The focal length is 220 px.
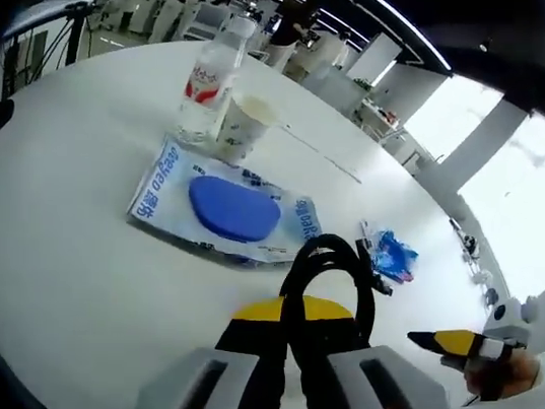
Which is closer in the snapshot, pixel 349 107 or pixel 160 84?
pixel 160 84

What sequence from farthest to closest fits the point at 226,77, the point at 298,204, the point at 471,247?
the point at 471,247 > the point at 298,204 > the point at 226,77

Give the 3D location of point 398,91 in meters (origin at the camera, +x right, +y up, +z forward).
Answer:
(3.149, 2.910, 4.229)

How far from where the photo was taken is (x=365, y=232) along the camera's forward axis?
364 millimetres

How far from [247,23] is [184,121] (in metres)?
0.14

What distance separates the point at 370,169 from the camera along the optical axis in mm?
627

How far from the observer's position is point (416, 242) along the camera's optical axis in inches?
19.30

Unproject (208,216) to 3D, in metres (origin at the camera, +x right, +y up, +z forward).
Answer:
(-0.064, -0.012, 0.207)

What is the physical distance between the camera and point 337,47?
203.8 cm

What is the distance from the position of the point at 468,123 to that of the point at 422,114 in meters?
1.26

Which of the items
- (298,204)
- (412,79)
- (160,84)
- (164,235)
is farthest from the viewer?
(412,79)

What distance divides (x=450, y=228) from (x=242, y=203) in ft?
4.28

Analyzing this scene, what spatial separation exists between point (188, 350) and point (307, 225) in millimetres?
191

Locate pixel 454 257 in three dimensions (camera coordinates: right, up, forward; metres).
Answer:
(0.792, -0.239, 0.670)

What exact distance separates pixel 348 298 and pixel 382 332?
0.08 metres

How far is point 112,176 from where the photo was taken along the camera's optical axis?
18.1cm

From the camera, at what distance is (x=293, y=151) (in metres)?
0.41

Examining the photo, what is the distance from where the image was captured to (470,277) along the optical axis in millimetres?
689

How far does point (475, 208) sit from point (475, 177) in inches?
17.90

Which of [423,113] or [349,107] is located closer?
[349,107]

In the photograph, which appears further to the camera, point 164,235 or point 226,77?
point 226,77

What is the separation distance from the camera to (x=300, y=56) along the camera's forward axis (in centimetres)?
222.8

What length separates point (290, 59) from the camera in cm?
234.0
